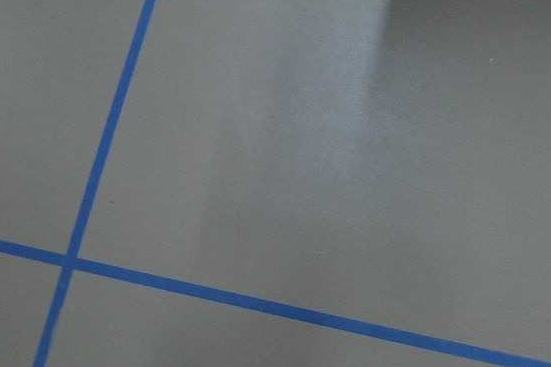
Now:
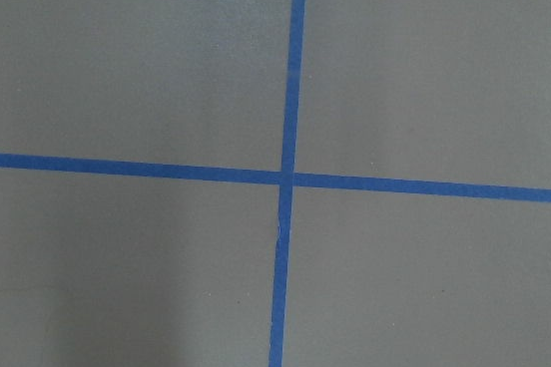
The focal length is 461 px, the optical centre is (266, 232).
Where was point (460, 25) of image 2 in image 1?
out of view
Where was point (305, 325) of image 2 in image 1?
out of view
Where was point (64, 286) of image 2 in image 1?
out of view
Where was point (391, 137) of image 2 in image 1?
out of view
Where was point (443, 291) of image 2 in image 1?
out of view
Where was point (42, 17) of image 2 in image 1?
[349, 193]
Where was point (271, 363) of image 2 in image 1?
out of view
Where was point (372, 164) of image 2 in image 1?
out of view
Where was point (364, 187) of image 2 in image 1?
out of view
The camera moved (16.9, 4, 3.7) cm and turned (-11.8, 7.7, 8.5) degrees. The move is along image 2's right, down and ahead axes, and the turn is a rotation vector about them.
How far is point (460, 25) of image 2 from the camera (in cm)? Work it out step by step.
In image 1: out of view, so can't triangulate
Depth ~ 35.2 cm
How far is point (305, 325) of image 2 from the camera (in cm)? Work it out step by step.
In image 1: out of view, so can't triangulate
Depth ~ 34.9 cm
